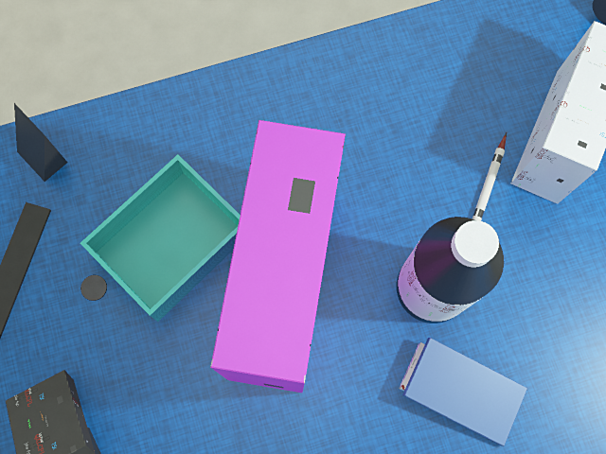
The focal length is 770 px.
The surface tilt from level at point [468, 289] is 61°.
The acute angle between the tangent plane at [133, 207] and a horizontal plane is 90°.
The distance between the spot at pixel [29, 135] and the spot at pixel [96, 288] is 15 cm.
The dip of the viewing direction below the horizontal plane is 75°.
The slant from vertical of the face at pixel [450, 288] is 29°.
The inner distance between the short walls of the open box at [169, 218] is 11 cm.
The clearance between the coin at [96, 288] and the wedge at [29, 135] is 10 cm.
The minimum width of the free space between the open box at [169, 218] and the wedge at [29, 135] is 8 cm.
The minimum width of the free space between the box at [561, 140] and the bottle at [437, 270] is 9 cm.
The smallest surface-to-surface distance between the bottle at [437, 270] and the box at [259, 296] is 7 cm.
